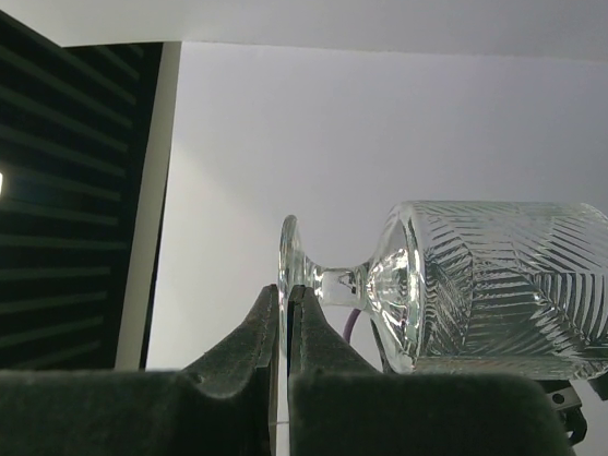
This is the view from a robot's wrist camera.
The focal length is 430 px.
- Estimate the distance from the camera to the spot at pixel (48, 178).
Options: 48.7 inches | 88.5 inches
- 88.5 inches
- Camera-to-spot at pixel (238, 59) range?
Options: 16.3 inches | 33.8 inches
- 33.8 inches
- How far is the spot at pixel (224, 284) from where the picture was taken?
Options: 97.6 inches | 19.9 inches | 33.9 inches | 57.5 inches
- 33.9 inches
